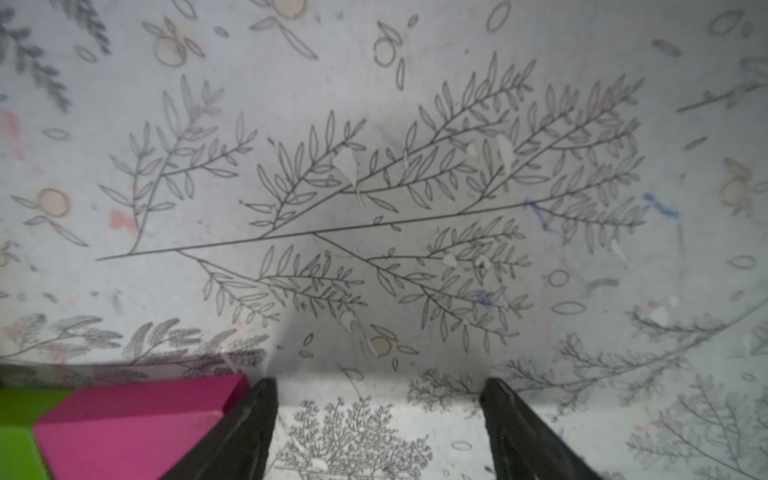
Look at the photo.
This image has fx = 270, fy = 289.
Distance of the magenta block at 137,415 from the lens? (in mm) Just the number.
83
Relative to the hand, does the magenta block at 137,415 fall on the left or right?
left
